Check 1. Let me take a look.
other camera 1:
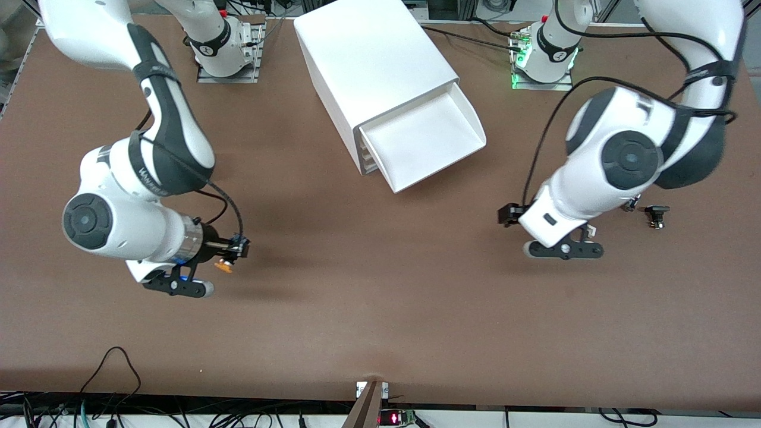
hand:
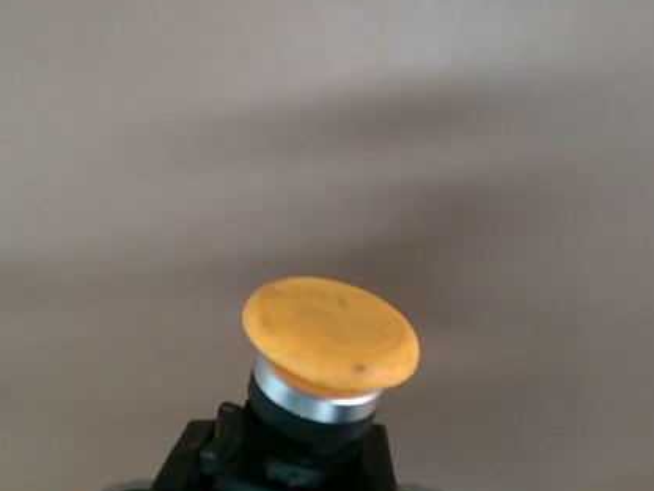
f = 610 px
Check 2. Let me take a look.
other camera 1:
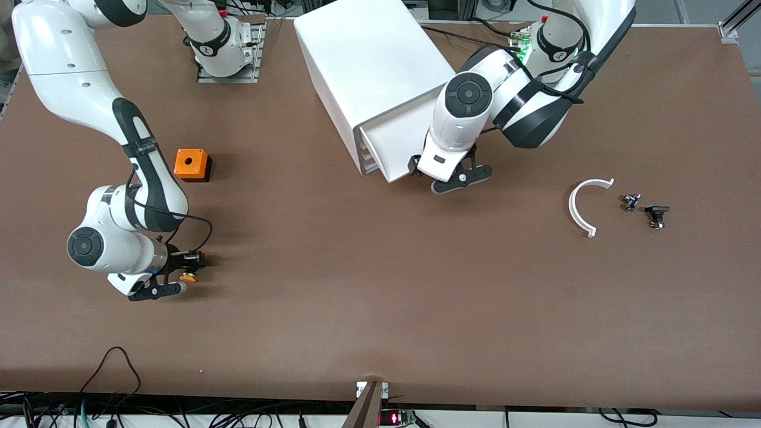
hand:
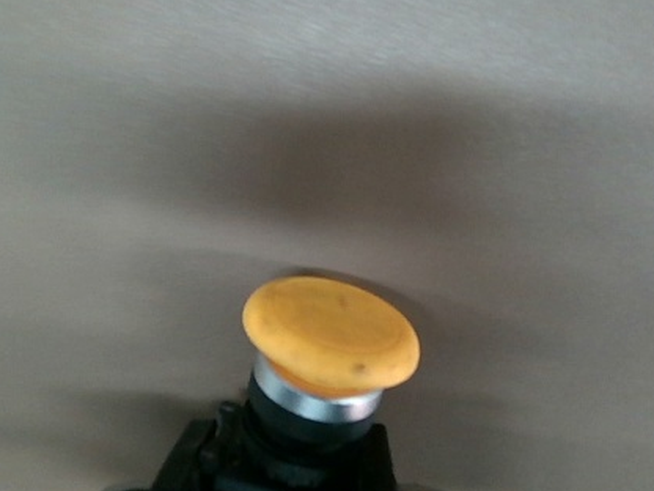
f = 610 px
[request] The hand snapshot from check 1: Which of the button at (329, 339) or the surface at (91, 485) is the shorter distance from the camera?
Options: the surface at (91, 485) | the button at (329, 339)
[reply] the button at (329, 339)
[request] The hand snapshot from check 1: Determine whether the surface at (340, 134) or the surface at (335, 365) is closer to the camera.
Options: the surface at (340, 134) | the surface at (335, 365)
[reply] the surface at (335, 365)
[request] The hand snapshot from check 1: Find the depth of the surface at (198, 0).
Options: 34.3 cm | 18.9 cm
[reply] 34.3 cm
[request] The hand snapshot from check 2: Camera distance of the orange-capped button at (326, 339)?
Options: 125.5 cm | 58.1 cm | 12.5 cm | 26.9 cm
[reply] 12.5 cm
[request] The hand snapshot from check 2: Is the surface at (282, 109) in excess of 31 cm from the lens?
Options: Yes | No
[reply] No
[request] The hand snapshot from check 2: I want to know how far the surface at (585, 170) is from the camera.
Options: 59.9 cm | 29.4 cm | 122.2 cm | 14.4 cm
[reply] 14.4 cm
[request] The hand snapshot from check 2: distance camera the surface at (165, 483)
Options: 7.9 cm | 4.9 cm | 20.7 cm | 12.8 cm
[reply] 12.8 cm
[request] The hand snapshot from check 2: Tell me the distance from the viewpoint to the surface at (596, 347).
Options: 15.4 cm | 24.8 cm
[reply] 15.4 cm
